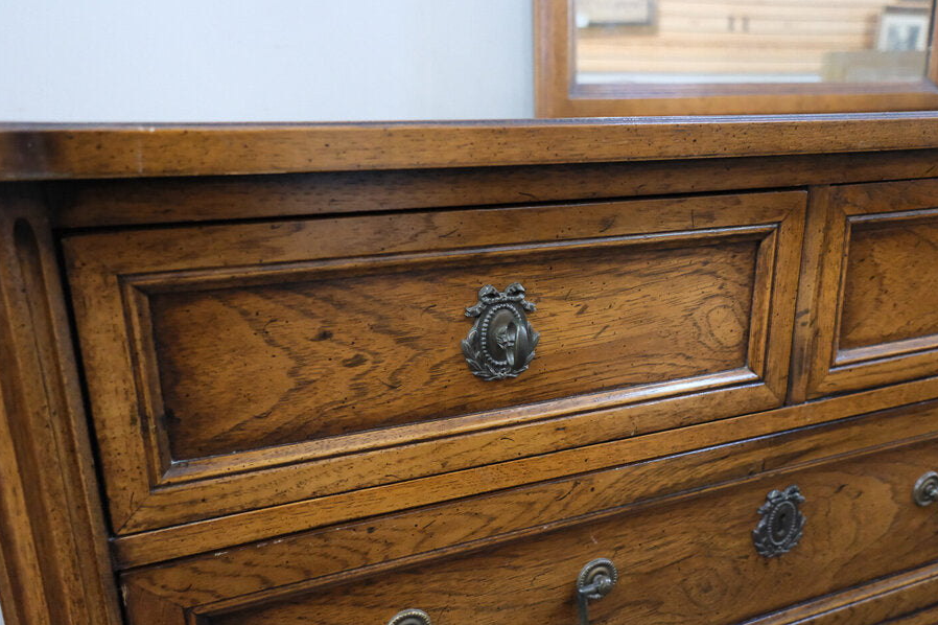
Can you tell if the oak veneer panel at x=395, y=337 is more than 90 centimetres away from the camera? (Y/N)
N
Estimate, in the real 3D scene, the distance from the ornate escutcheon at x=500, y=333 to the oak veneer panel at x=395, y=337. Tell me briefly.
~6.4 centimetres
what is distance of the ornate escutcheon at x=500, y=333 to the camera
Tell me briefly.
It's 51.1 centimetres away.
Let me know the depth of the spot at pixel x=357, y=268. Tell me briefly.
46.9 centimetres.
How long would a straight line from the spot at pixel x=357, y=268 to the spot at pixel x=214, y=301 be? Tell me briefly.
The distance is about 7.7 centimetres.
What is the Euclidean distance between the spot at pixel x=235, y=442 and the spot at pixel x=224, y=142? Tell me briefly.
16.2 centimetres or so.
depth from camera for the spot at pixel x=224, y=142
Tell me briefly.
That's 41.3 centimetres.
